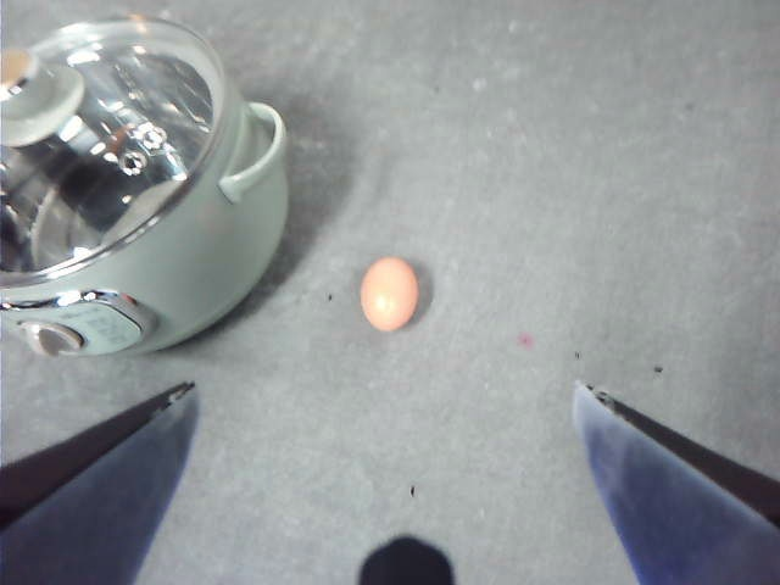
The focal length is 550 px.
1. If an outpainting tool extended the scene outward past the egg at pixel (388, 289), away from the lid, which border would grow, right or left?
right
2. Cropping steadily from the right border, which object starts losing pixels first: the egg at pixel (388, 289) or the lid?
the egg
3. If a loop walks image rows from top to bottom, which of the egg at pixel (388, 289) or the lid does it hit first?
the lid
